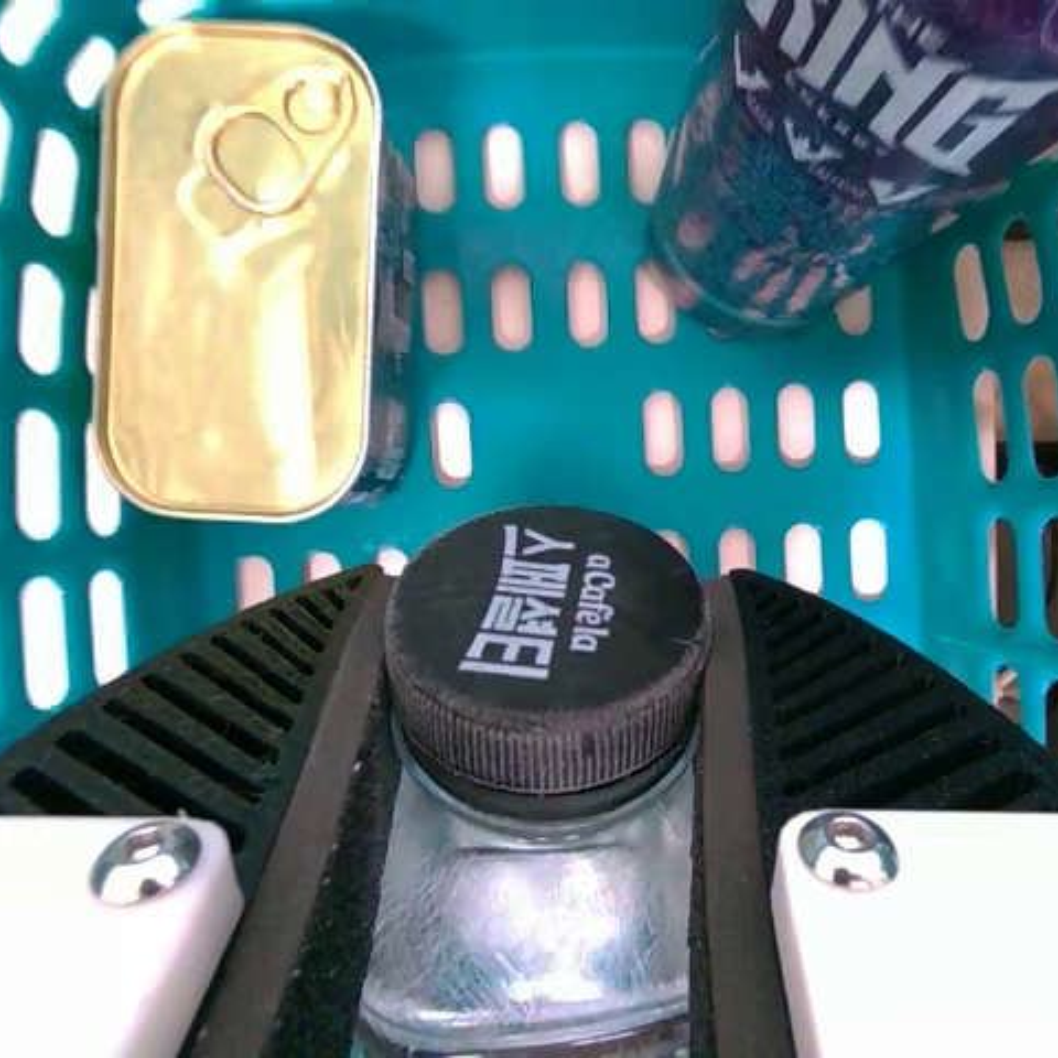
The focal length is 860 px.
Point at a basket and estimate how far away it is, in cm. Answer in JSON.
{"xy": [818, 457], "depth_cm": 23.2}
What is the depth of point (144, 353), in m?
0.175
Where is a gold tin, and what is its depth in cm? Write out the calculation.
Pixel: (241, 164)
Edge pixels: (101, 266), (372, 275)
Size in pixels = √((372 - 101)² + (275 - 266)²) = 271 px
Real size ≈ 5.5 cm
Depth = focal length × real size / size in pixels = 860 × 5.5 / 271 = 17.5 cm
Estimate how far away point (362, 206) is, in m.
0.177
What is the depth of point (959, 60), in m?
0.092
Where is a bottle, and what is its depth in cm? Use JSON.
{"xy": [847, 120], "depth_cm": 11.1}
